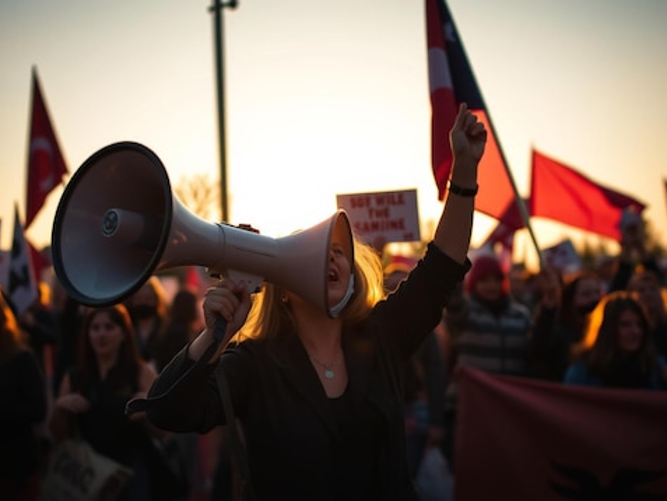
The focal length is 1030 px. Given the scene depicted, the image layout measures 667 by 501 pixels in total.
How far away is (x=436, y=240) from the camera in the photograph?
9.57 feet

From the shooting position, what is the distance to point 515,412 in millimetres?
5600

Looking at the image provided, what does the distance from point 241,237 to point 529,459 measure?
11.2 feet

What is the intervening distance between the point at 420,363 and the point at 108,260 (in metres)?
4.31

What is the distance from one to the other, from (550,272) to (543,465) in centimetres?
102

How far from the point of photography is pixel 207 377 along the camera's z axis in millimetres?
2559

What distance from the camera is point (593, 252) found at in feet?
182

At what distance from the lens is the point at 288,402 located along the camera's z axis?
2.74 metres

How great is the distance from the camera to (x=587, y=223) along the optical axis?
353 inches

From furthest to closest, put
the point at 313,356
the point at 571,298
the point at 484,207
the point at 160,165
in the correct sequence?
the point at 571,298
the point at 484,207
the point at 313,356
the point at 160,165

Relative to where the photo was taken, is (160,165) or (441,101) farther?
(441,101)

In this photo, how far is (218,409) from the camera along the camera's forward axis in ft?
8.85

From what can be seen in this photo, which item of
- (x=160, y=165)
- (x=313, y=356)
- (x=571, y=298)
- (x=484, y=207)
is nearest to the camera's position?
(x=160, y=165)

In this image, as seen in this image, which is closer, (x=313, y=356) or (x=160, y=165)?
(x=160, y=165)

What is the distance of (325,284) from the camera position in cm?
257

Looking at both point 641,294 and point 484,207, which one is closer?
point 484,207

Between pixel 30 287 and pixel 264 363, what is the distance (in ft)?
17.1

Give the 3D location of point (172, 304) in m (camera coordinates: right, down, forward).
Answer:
(-1.12, 0.37, 7.11)

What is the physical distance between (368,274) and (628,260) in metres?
4.52

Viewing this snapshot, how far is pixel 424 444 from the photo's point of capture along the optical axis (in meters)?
6.75

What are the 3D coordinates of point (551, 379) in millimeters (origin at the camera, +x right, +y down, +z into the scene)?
(1347, 799, 6340)

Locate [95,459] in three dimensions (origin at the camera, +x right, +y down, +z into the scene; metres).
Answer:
(-1.14, 1.00, 4.90)

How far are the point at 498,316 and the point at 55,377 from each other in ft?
10.1
